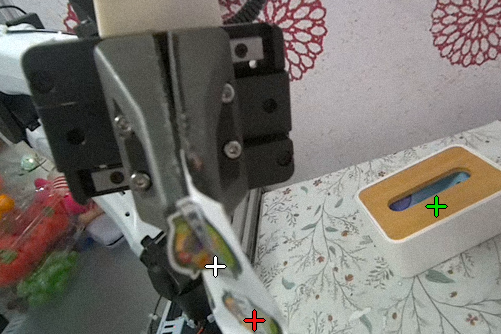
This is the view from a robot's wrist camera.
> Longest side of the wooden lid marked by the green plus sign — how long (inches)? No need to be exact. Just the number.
7
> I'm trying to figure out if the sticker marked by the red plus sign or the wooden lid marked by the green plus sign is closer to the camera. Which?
sticker
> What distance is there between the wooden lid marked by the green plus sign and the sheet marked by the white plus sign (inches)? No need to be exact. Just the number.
16
